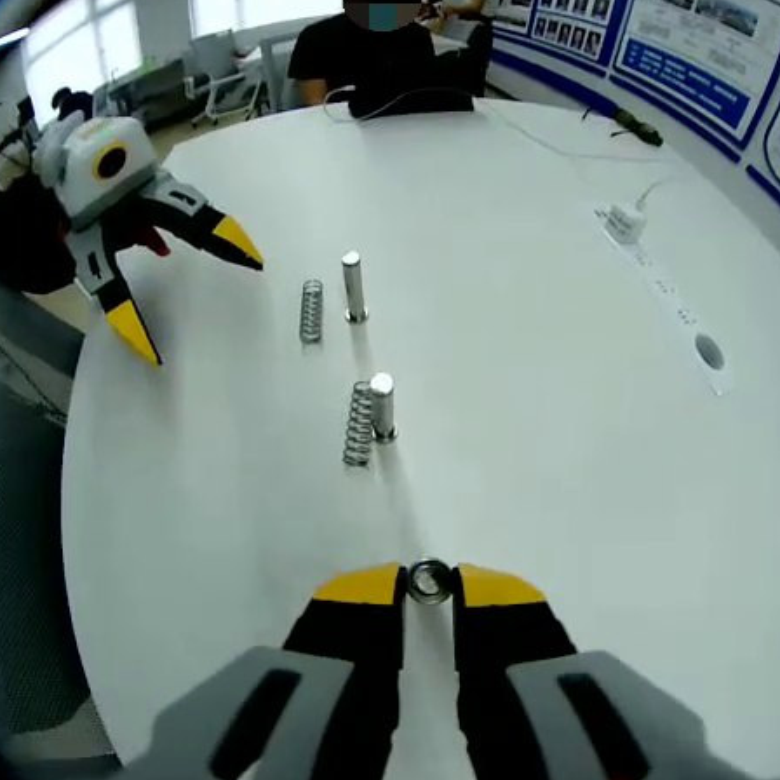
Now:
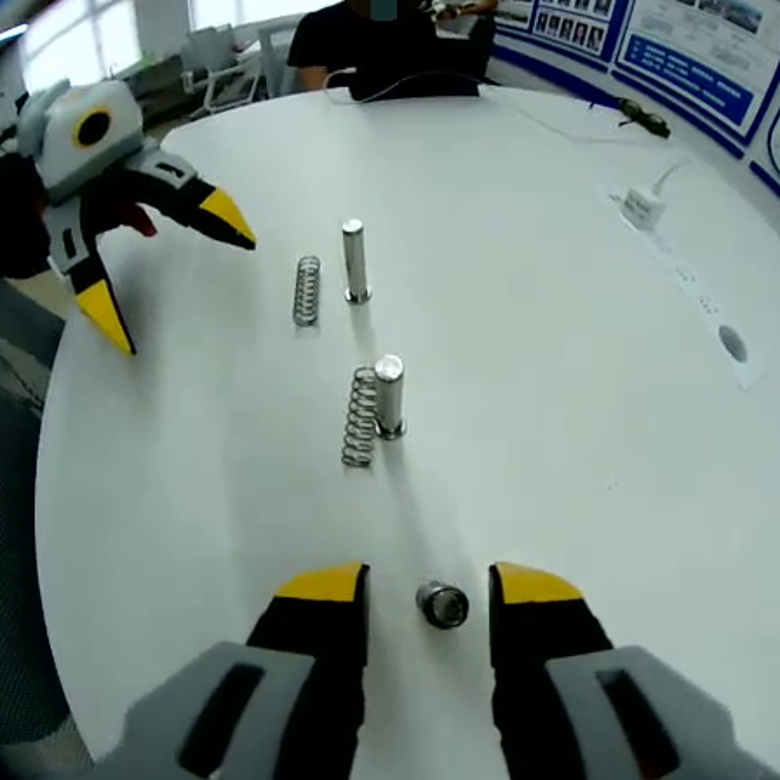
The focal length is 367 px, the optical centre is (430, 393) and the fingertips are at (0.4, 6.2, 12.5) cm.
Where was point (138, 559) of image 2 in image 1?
[164, 558]
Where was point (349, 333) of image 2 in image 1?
[349, 350]
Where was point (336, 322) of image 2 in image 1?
[338, 340]
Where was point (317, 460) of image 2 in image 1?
[322, 464]
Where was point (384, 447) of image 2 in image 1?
[380, 449]
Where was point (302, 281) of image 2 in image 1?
[307, 303]
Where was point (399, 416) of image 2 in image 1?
[391, 423]
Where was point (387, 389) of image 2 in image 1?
[381, 401]
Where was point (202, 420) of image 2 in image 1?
[220, 428]
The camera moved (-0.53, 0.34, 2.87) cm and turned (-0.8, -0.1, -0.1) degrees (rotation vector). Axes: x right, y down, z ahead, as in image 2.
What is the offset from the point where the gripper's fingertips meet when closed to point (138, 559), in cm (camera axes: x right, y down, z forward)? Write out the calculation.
Match in image 1: (164, 558)
Lens distortion: too large to triangulate
Depth by eye ≈ 13.8 cm
Right of the camera ≈ -16.1 cm
Down from the camera ≈ 9.2 cm
From the fingertips = (right, down, depth) - fingertips = (-16.1, 9.2, 13.8) - (0.4, 6.2, 12.5) = (-16.5, 3.0, 1.3) cm
Would closing now pinch that exact spot? no
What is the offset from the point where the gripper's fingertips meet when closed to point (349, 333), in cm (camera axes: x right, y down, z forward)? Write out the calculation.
Match in image 1: (349, 350)
Lens distortion: small
Without the rotation = (349, 350) rotated by (0.8, 0.1, 0.1) degrees = (350, 345)
Parallax in y = 345 - 333 = 12 px
Pixels from centre = 345 - 393 = -48 px
Depth = (focal length · move down - pixels from centre · move ahead) / parallax = (367 · 0.34 - (-48) · 2.87) / 12 = (124.78 - (-137.76)) / 12 = 262.54 / 12 = 21.9 cm
Right of the camera ≈ -5.0 cm
Down from the camera ≈ -3.7 cm
From the fingertips = (right, down, depth) - fingertips = (-5.0, -3.7, 21.9) - (0.4, 6.2, 12.5) = (-5.4, -9.9, 9.4) cm
Would closing now pinch that exact spot? no
